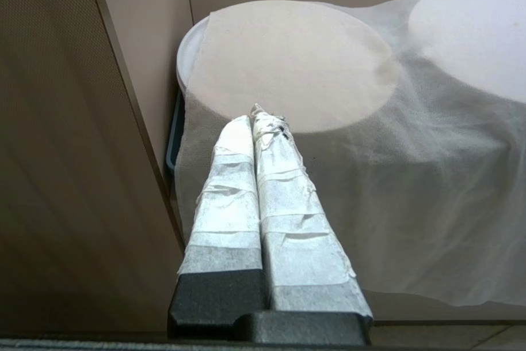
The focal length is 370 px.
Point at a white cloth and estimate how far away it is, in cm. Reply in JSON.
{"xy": [399, 178], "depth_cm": 35.4}
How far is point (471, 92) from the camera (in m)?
0.354
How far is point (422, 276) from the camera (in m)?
0.473
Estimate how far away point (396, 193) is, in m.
0.366
